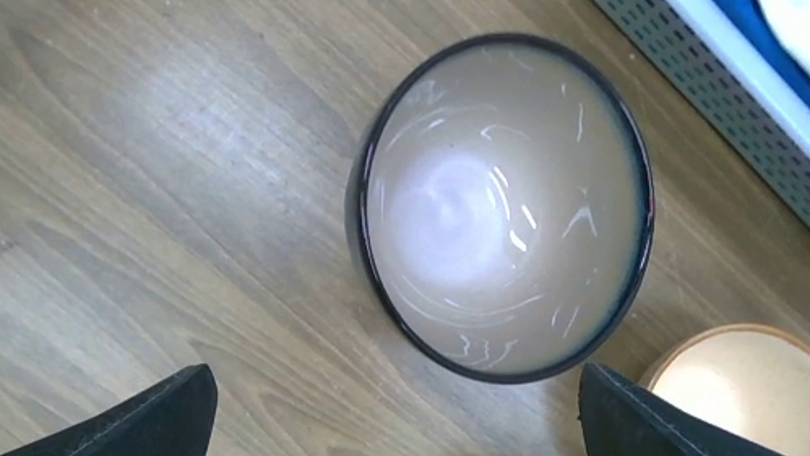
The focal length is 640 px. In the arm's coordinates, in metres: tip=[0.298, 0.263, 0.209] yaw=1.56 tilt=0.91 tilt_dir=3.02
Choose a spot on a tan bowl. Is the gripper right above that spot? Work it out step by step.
Tan bowl: pixel (749, 378)
Going straight down, the gripper lands at: (355, 345)
Error right in the image: about 0.210 m
Error up in the image: about -0.020 m
Image right, in the arm's axes = (cos(yaw), sin(yaw)) = (cos(1.56), sin(1.56)) = (0.011, 1.000)
Image up, in the arm's axes = (-sin(yaw), cos(yaw)) = (-1.000, 0.011)
Move = error right * image right + error up * image up = 0.210 * (0.011, 1.000) + (-0.020) * (-1.000, 0.011) = (0.022, 0.210) m
Goal = tip + move = (0.298, 0.263) + (0.022, 0.210) = (0.320, 0.473) m
Length of the move = sqrt(0.022^2 + 0.210^2) = 0.211 m
Lined up (within 0.02 m)? 0.211 >= 0.02, so no
